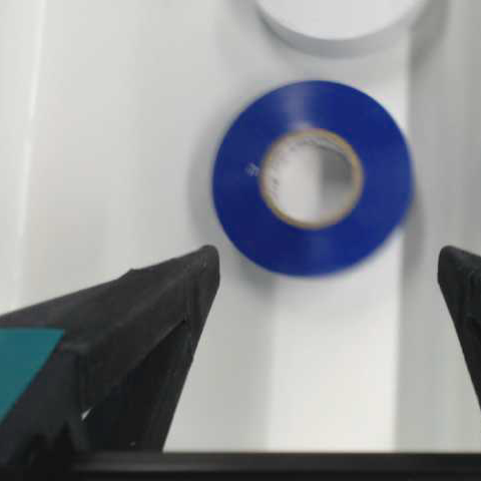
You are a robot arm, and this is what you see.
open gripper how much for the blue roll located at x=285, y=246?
7.3 cm
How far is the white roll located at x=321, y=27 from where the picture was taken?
23.6 cm
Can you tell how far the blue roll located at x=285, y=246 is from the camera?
23.1 cm
